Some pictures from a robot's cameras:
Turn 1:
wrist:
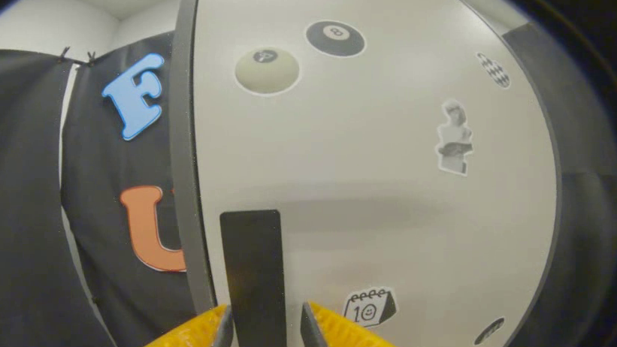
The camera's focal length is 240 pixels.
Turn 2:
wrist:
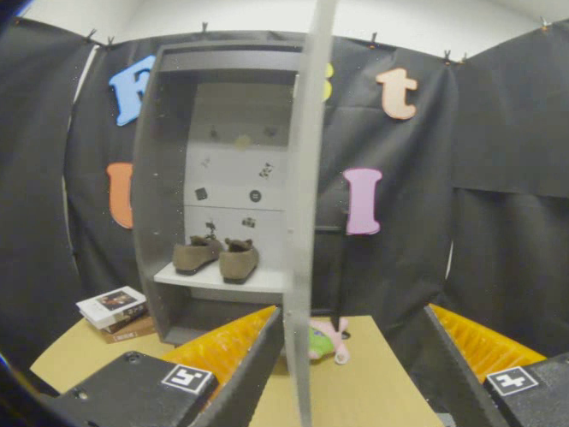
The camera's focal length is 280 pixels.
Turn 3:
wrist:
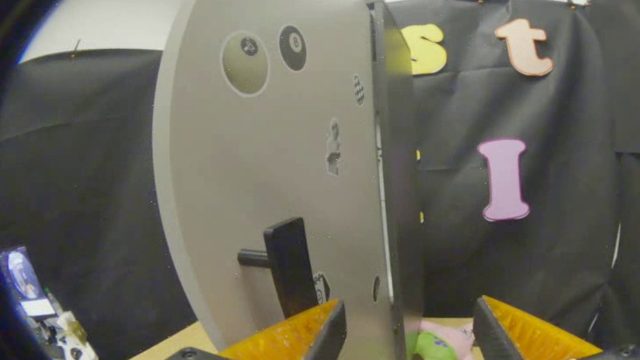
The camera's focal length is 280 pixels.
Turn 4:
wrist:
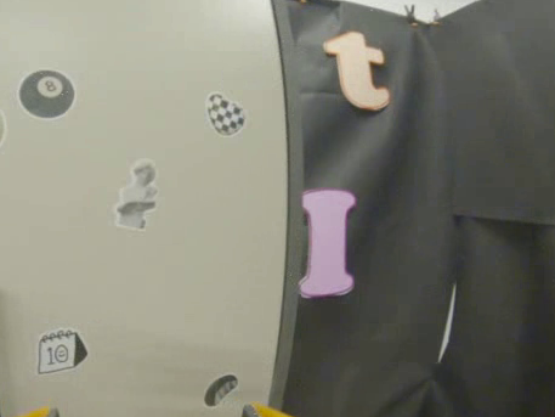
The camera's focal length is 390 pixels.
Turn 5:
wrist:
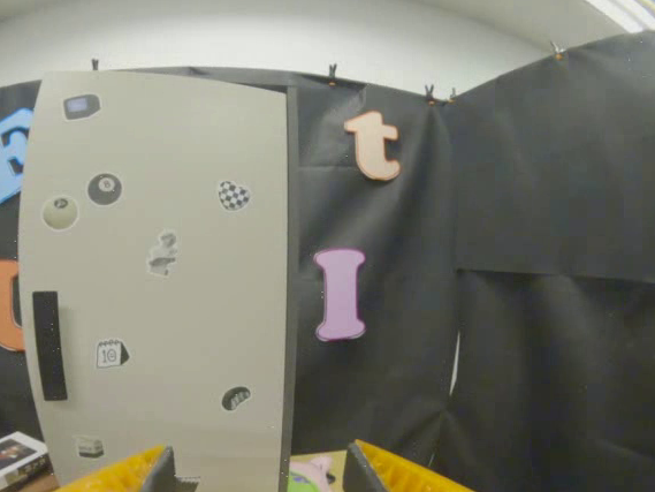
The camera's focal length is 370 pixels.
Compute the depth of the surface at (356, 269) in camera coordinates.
I'd say 1.105 metres.
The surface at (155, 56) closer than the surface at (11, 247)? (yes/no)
no
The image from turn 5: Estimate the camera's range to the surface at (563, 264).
Estimated at 0.835 metres.
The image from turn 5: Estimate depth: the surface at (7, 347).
It's about 0.727 metres away.
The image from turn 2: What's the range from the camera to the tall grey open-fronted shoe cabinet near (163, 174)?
0.703 metres or so.
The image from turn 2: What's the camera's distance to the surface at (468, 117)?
I'd estimate 0.893 metres.
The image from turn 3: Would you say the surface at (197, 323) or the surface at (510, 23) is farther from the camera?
The more distant is the surface at (197, 323).
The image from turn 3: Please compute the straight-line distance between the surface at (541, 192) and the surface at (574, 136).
Around 0.249 metres.
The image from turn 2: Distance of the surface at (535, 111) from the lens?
Approximately 0.549 metres.
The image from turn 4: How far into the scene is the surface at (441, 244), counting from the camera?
About 1.064 metres from the camera.
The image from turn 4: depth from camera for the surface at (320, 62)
Its depth is about 1.018 metres.
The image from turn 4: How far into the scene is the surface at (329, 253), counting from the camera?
Approximately 0.990 metres.
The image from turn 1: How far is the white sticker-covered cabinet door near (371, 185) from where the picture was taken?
The depth is 0.152 metres.
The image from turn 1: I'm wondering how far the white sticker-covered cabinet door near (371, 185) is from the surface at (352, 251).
About 0.049 metres apart.
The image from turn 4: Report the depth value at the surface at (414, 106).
Roughly 1.078 metres from the viewpoint.
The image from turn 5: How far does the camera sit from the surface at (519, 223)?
Roughly 0.978 metres.
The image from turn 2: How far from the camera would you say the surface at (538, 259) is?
0.575 metres or so.
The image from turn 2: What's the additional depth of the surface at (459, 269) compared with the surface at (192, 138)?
About 0.132 metres further away.
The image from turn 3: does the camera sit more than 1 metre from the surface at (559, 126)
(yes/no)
no
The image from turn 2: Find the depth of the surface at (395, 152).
About 1.013 metres.
